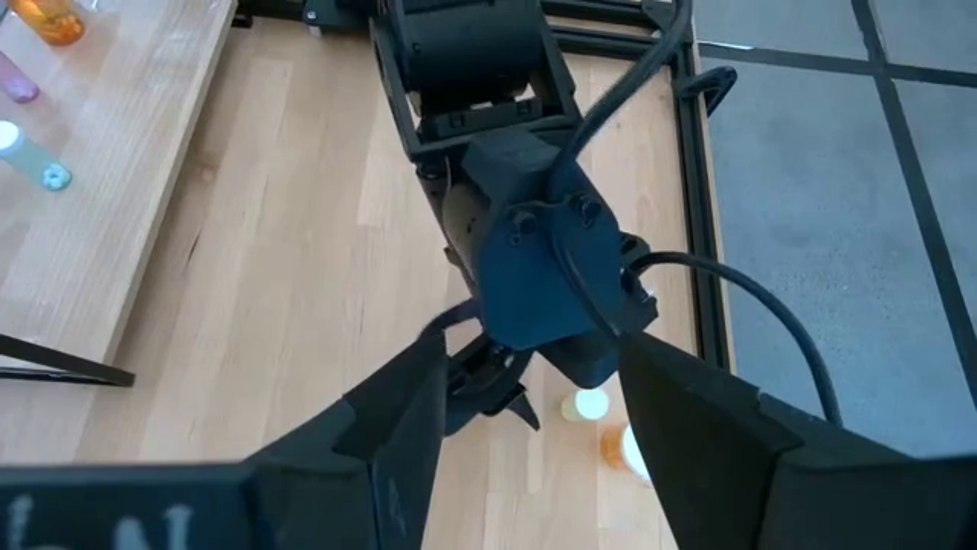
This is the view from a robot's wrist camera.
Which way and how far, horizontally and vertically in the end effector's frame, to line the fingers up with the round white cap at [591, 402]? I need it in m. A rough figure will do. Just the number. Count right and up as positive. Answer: [0.07, -0.17]
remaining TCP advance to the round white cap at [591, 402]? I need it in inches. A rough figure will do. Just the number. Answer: 9
